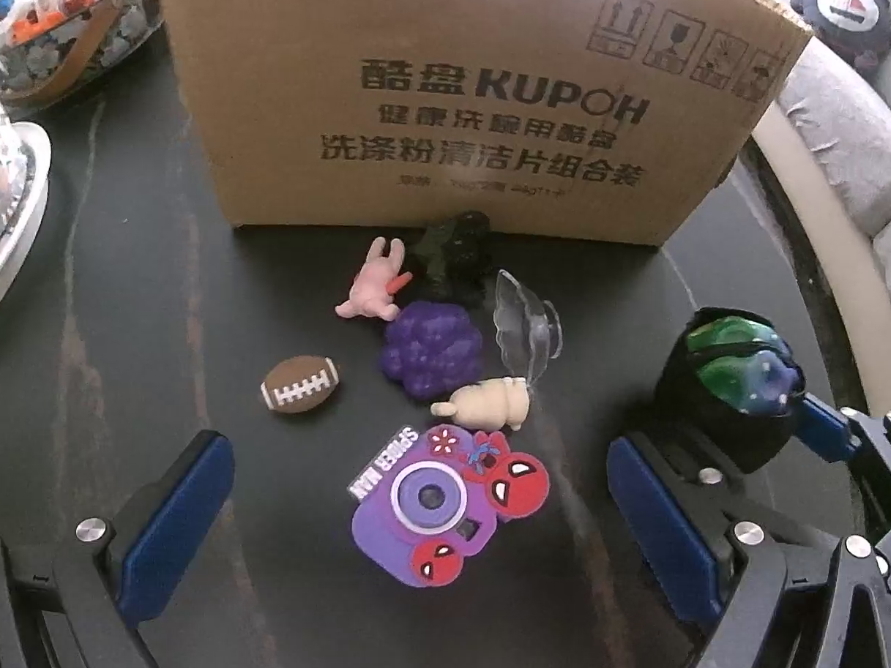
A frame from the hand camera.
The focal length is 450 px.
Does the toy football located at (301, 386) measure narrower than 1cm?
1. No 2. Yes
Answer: 1
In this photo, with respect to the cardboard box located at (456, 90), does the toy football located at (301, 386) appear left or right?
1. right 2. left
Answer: 2
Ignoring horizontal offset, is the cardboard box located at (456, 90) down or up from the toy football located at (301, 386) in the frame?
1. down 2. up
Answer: 2
